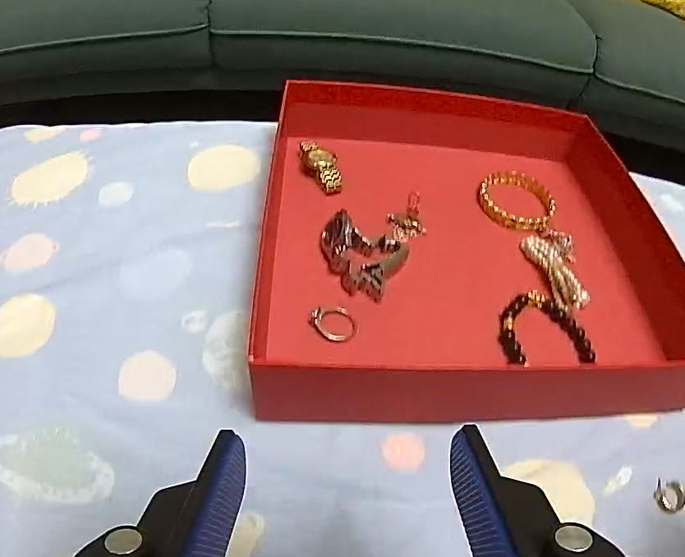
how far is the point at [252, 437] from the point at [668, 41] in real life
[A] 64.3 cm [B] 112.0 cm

B

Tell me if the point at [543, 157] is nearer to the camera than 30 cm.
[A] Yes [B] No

B

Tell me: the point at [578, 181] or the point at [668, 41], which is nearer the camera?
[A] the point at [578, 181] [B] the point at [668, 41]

A

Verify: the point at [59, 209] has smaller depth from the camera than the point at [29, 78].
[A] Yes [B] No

A

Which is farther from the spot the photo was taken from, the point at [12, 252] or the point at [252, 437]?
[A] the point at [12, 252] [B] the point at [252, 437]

A

